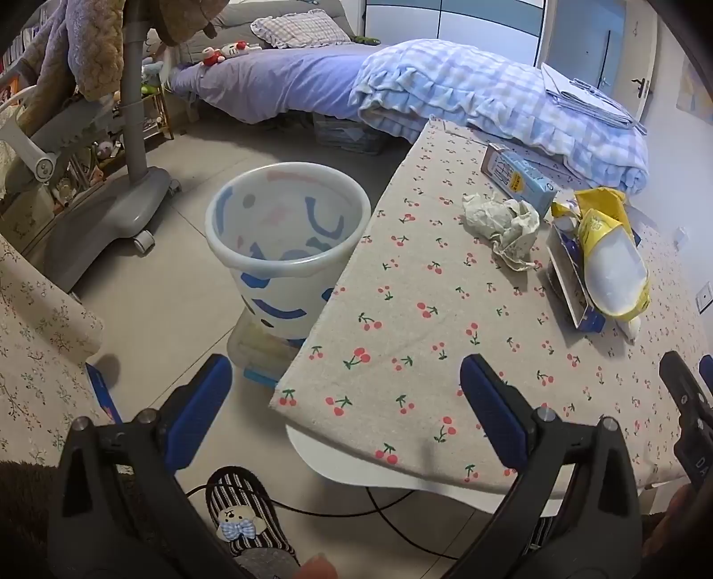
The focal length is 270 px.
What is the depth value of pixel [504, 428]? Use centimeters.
6.7 cm
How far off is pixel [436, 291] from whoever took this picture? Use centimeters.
21.6 cm
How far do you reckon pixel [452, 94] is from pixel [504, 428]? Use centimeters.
59.2 cm
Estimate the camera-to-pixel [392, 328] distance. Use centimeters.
19.4 cm
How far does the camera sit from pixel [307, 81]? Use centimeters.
68.5 cm
